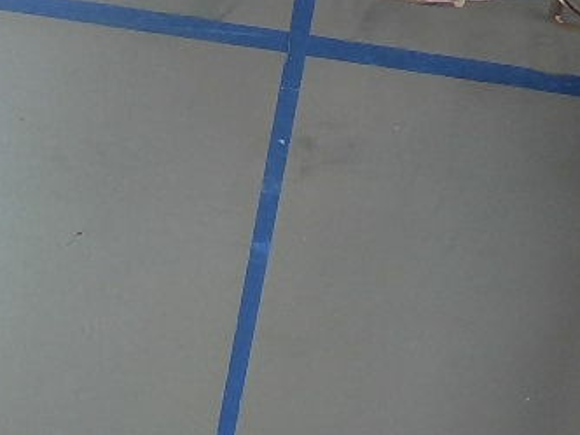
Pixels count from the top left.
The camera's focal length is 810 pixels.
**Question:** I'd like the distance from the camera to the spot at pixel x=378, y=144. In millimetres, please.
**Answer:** 408mm

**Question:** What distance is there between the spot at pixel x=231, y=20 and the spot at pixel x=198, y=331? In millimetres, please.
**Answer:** 162mm

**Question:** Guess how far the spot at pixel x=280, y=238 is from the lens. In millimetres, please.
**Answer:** 417mm

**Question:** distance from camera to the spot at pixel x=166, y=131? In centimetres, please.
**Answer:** 39.4cm

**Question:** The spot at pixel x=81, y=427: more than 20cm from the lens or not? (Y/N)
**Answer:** Y

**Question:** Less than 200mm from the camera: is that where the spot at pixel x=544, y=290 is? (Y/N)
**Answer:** N

